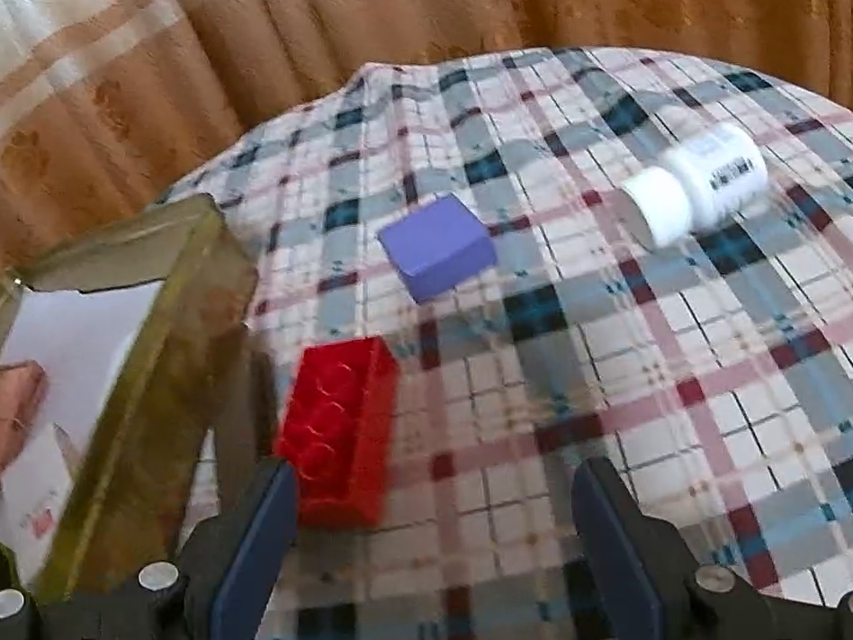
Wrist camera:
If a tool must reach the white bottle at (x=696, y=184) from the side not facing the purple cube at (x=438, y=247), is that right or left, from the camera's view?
right
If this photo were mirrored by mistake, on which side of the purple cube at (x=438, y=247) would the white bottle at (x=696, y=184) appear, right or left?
left
